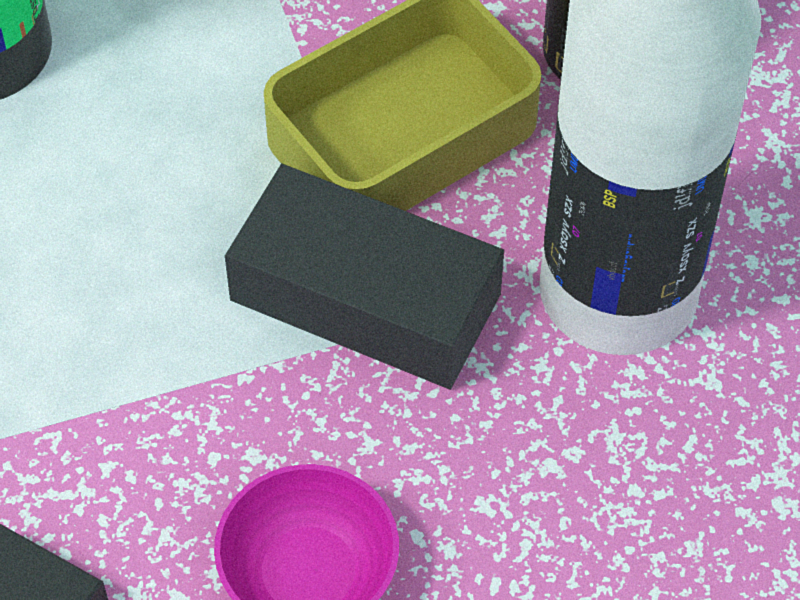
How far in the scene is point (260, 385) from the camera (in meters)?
1.137

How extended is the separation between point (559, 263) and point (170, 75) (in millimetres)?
282

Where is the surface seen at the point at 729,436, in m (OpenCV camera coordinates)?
(0.174, 0.072, 1.122)

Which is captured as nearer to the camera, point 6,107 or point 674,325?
point 674,325

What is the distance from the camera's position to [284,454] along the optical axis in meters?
1.115

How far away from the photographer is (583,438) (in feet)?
3.677

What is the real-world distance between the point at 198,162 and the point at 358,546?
26.2 centimetres

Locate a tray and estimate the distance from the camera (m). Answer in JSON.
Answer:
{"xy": [405, 101], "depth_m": 1.235}

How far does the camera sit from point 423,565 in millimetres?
1081

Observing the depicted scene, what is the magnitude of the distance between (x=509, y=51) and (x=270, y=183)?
0.547ft

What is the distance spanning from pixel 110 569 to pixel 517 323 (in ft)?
0.845

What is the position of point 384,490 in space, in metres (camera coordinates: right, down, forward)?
(-0.008, 0.099, 1.104)

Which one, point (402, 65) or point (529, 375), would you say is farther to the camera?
point (402, 65)

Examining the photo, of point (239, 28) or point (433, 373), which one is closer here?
point (433, 373)

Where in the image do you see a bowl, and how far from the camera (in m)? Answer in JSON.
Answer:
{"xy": [306, 538], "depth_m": 1.085}

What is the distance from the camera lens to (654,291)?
109.6cm

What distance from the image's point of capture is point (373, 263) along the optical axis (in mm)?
1123

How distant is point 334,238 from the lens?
1131mm

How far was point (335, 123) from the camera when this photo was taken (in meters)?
1.226
